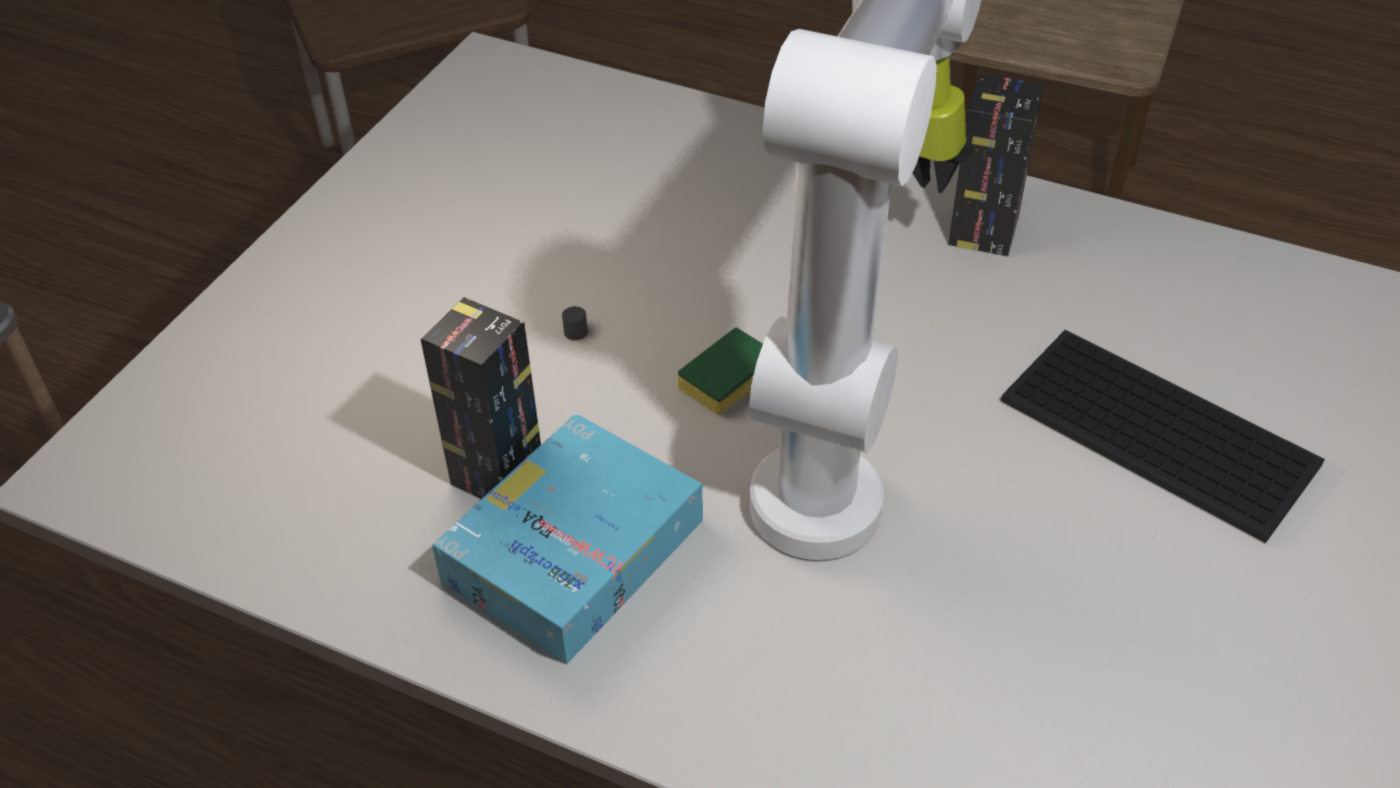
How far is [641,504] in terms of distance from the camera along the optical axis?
4.581 feet

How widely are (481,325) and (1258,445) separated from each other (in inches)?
31.22

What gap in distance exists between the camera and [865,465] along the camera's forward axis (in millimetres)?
1457

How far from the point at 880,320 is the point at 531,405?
44.1 cm

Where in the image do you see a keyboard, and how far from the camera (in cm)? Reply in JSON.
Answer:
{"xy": [1165, 434], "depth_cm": 150.4}

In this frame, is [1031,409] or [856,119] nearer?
[856,119]

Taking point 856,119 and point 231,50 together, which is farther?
point 231,50

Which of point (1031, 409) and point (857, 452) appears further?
point (1031, 409)

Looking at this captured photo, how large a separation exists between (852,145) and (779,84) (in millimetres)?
72

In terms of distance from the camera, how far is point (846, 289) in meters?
1.21

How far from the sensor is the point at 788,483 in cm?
139.8

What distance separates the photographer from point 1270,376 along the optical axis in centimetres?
158.4

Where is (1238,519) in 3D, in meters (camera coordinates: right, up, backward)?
(0.527, -0.123, -1.431)

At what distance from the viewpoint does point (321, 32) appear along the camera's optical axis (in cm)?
283.9

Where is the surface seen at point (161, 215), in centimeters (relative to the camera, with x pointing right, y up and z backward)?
(-117.2, 38.9, -318.4)

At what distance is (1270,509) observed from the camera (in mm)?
1434

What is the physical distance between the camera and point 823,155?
112.0 centimetres

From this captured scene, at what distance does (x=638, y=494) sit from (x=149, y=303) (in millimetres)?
1928
